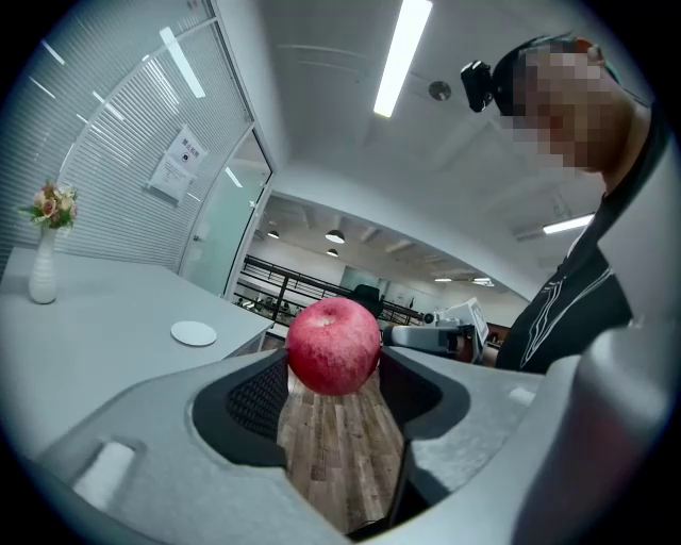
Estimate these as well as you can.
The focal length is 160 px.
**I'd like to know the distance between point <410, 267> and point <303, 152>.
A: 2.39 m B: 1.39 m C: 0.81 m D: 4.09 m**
D

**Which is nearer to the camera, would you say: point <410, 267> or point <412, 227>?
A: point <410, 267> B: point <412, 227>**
B

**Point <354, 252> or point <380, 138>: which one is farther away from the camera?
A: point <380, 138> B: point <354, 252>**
B

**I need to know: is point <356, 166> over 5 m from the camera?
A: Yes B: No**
B

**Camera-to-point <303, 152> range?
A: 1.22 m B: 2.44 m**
B

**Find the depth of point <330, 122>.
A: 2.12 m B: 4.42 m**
A

